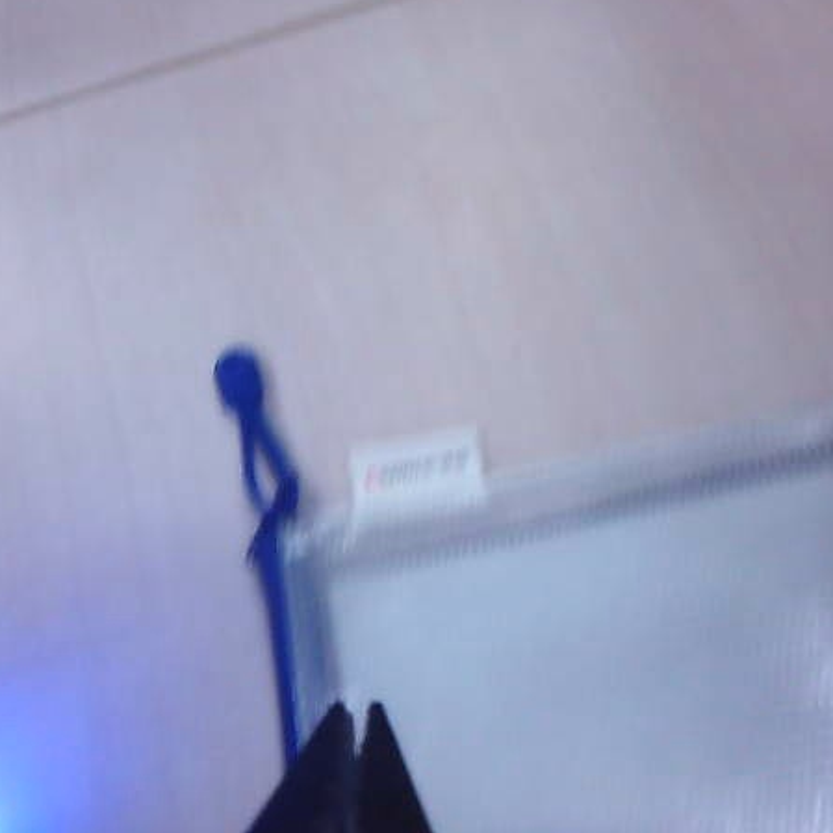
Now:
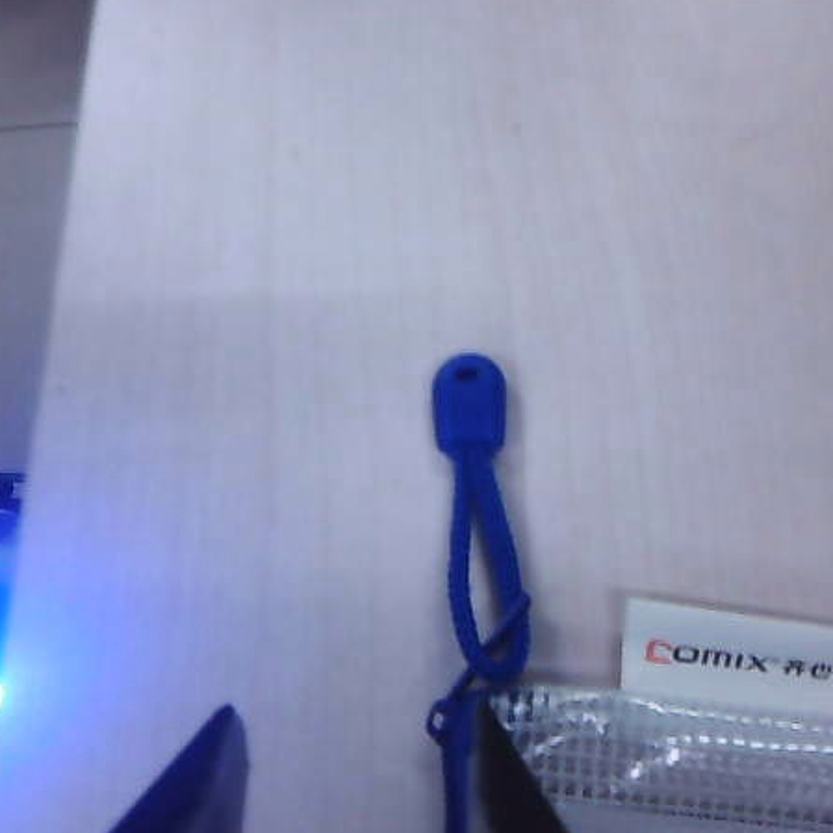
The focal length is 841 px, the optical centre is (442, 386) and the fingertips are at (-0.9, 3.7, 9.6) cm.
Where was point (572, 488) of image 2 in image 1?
[309, 404]
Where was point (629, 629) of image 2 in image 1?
[355, 469]
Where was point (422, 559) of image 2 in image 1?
[227, 477]
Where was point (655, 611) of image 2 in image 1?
[367, 454]
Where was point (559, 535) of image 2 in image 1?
[307, 433]
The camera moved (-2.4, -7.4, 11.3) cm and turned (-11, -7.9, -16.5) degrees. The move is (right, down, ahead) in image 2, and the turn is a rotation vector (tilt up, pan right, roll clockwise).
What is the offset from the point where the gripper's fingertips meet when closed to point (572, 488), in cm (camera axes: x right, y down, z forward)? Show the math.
In image 1: (309, 404)
Lens distortion: small
With the camera's turn undone = (309, 404) rotated by (11, 7.9, 16.5) degrees = (447, 222)
Shift in y = 222 − 488 = -266 px
Pixels from centre = 222 − 386 = -164 px
Depth = (focal length × move down − pixels from centre × move ahead) ÷ shift = (841 × (-7.4) − (-164) × 11.3) ÷ (-266) = (-6223.4 − (-1853.2)) ÷ (-266) = -4370.2 ÷ (-266) = 16.4 cm
Right of the camera = (x − centre x) × depth ÷ focal length = (572 − 442) × 16.4 ÷ 841 = 2.5 cm
Down from the camera = (y − centre y) × depth ÷ focal length = (488 − 386) × 16.4 ÷ 841 = 2.0 cm
From the fingertips = (right, down, depth) − fingertips = (2.5, 2.0, 16.4) − (-0.9, 3.7, 9.6) = (3.4, -1.7, 6.8) cm
Between the fingers? no
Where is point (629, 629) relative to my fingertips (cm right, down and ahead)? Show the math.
In image 1: (355, 469)
Lens distortion: small
With the camera's turn undone = (355, 469) rotated by (11, 7.9, 16.5) degrees = (473, 298)
Shift in y = 298 − 629 = -331 px
Pixels from centre = 298 − 386 = -88 px
Depth = (focal length × move down − pixels from centre × move ahead) ÷ shift = (841 × (-7.4) − (-88) × 11.3) ÷ (-331) = (-6223.4 − (-994.4)) ÷ (-331) = -5229 ÷ (-331) = 15.8 cm
Right of the camera = (x − centre x) × depth ÷ focal length = (629 − 442) × 15.8 ÷ 841 = 3.5 cm
Down from the camera = (y − centre y) × depth ÷ focal length = (629 − 386) × 15.8 ÷ 841 = 4.6 cm
From the fingertips = (right, down, depth) − fingertips = (3.5, 4.6, 15.8) − (-0.9, 3.7, 9.6) = (4.4, 0.9, 6.2) cm
Between the fingers? no
